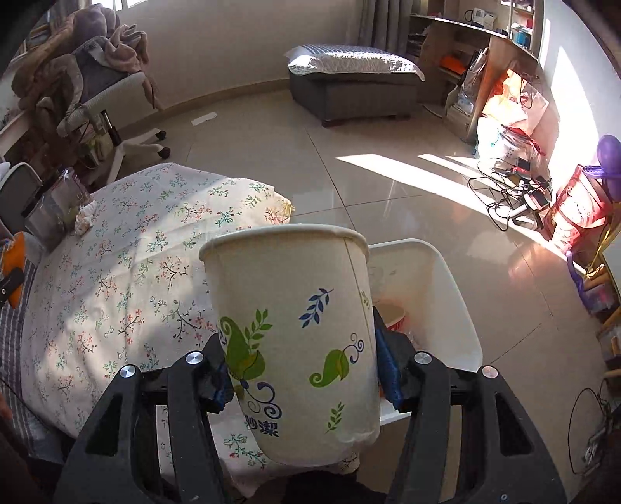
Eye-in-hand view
Of the white bin located at <446, 294> and pixel <359, 434>, nearest the camera position is pixel <359, 434>.
Of the white paper cup located at <287, 302> and the floor located at <446, 223>, nearest the camera position is the white paper cup.
Of pixel <262, 396> and pixel <482, 323>, nearest the camera position is pixel <262, 396>.
Of pixel <309, 129> and pixel <246, 392>, nearest the camera position is pixel <246, 392>.
